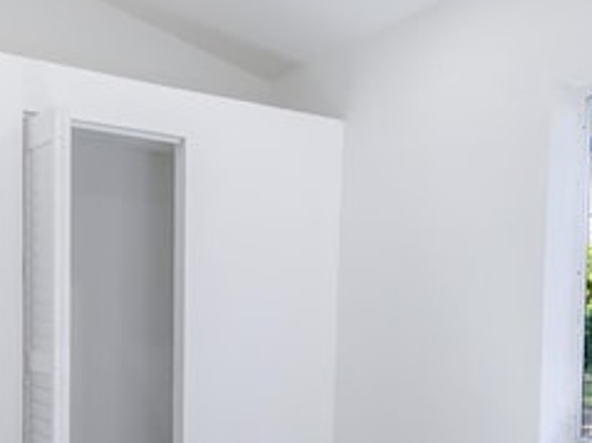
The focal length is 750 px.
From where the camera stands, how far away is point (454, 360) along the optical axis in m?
2.84

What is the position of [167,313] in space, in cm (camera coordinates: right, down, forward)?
(-65, 48, 382)

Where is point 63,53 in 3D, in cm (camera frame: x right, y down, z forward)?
(-109, -76, 372)

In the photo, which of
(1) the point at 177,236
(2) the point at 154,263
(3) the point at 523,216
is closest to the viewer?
(3) the point at 523,216

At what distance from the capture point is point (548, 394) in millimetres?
2483

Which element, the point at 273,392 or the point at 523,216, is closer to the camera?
the point at 523,216

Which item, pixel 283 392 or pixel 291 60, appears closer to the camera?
pixel 283 392

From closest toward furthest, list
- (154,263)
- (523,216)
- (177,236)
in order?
(523,216) → (177,236) → (154,263)

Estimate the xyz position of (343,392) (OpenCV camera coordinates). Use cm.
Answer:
(22, 80, 340)

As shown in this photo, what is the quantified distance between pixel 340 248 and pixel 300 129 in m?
0.57

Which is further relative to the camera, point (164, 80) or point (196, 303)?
point (164, 80)

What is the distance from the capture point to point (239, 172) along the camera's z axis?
3.25 meters

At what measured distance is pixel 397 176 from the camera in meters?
3.23

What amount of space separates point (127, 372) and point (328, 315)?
106cm

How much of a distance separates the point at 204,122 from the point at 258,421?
4.23ft

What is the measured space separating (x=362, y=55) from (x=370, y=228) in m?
0.78

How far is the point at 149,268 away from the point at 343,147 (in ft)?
3.69

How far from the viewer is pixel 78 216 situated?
3581 mm

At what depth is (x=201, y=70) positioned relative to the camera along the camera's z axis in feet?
13.3

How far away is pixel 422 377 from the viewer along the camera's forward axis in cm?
297

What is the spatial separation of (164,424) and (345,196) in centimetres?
148

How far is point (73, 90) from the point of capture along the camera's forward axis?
2.89 metres

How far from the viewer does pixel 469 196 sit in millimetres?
2864
